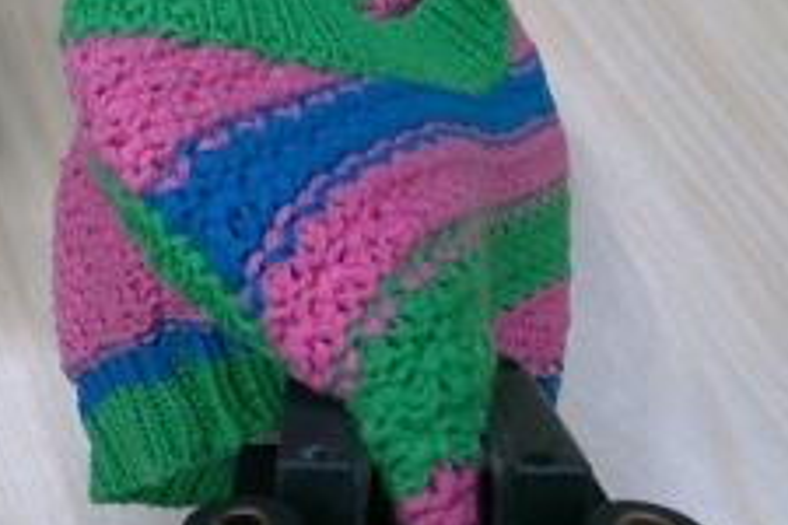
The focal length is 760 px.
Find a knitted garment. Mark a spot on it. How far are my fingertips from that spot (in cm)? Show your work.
Where the fingertips would meet: at (384, 390), depth: about 11.2 cm
Knitted garment: at (313, 190), depth: about 8.8 cm
Ahead = object depth - fingertip depth = 8.8 - 11.2 = -2.4 cm
Right of the fingertips: about -1.0 cm
Down from the fingertips: about -2.5 cm
Total distance = sqrt(ahead^2 + right^2 + down^2) = sqrt((-2.4)^2 + (-1.0)^2 + (-2.5)^2) = 3.6 cm
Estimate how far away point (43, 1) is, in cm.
26.1
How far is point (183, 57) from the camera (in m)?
0.09
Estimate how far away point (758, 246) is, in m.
0.20
